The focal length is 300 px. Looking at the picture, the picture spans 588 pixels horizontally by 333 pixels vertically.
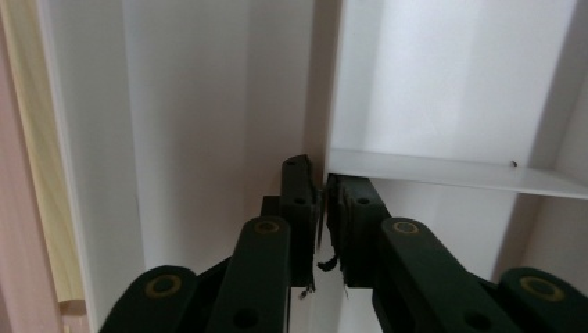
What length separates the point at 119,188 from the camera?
101 mm

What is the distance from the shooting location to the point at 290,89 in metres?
0.124

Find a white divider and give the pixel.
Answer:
(445, 169)

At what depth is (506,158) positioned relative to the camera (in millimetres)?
105

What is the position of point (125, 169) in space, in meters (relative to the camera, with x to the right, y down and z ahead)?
(-0.058, 0.001, 0.102)

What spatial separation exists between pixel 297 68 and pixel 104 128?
0.072 m

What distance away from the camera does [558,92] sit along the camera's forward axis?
0.114 meters

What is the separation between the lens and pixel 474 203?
0.367 ft

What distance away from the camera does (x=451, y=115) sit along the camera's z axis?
0.329 ft

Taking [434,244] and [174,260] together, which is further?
[174,260]

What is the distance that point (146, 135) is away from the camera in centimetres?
10.7

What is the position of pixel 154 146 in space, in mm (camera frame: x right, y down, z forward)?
(-51, -7, 109)

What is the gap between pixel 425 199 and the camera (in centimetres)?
11.3

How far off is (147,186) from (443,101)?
111 millimetres

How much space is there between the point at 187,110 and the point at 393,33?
0.088 metres

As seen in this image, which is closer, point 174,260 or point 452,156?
point 452,156
